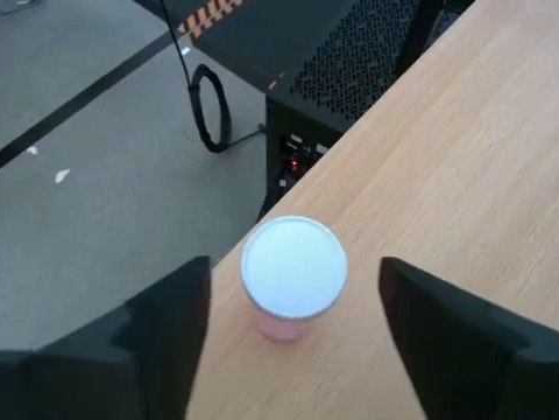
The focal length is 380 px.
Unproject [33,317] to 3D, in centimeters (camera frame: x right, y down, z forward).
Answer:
(-74.1, 32.4, 108.3)

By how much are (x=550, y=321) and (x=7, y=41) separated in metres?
2.062

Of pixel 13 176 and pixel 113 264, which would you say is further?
pixel 13 176

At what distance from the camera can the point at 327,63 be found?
78.3cm

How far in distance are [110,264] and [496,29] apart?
46.46 inches

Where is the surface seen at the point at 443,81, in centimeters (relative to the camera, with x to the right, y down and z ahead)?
(8.9, -7.0, 21.0)

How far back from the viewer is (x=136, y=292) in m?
1.130

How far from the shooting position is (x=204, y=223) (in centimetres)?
122.9

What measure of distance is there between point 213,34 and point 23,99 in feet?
2.654

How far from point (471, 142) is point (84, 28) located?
1.871m

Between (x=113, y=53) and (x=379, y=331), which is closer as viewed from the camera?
(x=379, y=331)

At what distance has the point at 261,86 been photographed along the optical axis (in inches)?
57.65

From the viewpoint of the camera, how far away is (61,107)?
1.420m

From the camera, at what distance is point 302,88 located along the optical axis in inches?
29.63

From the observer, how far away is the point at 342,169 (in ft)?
0.597

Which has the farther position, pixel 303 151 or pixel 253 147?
pixel 253 147

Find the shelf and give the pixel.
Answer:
(489, 186)

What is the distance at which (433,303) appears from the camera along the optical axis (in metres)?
0.079

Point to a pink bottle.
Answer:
(290,280)
